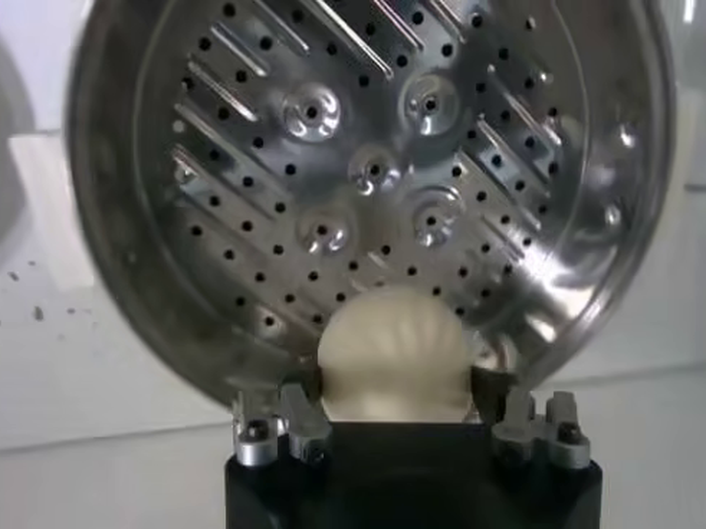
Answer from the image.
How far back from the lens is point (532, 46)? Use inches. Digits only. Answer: 10.9
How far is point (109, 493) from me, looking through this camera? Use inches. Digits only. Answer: 17.8
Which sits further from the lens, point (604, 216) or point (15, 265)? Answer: point (15, 265)
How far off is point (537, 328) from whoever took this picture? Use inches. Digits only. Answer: 11.2
